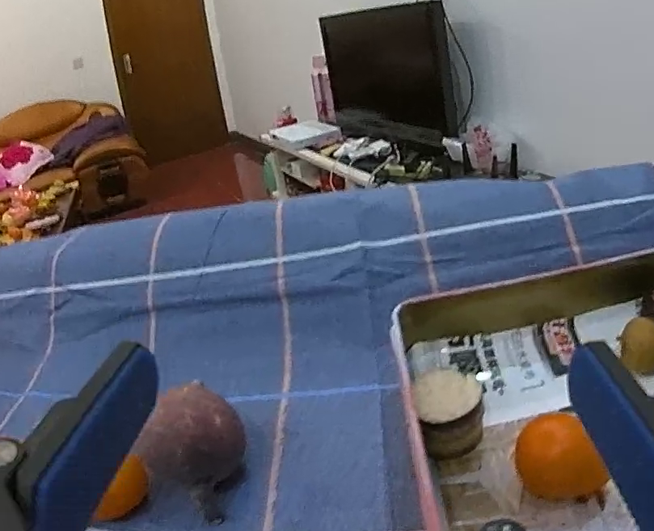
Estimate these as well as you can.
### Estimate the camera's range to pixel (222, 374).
approximately 10.9 in

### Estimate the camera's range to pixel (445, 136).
approximately 59.6 in

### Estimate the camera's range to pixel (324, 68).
approximately 85.4 in

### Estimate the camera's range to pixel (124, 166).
approximately 119.2 in

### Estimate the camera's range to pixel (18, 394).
approximately 11.0 in

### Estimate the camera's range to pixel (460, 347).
approximately 9.9 in

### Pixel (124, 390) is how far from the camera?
approximately 3.7 in

